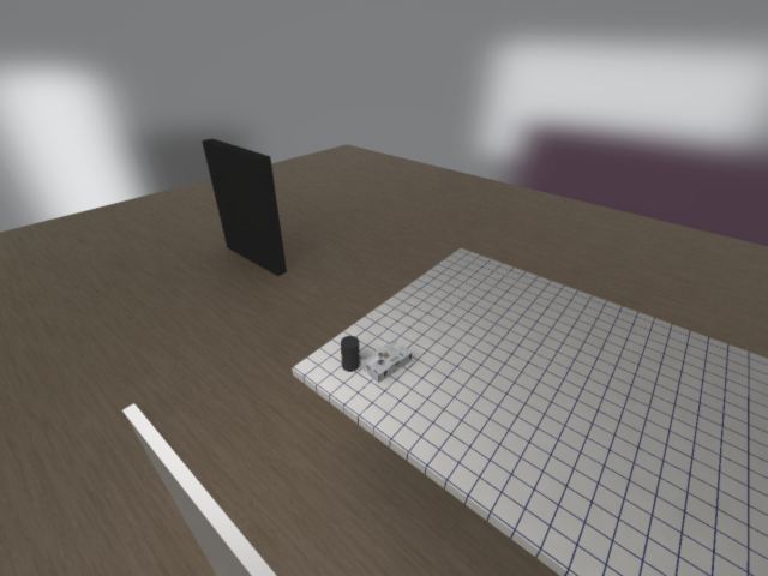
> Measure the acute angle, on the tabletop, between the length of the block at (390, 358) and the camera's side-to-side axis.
43°
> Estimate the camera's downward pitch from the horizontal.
34°
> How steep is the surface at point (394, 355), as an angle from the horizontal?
3°
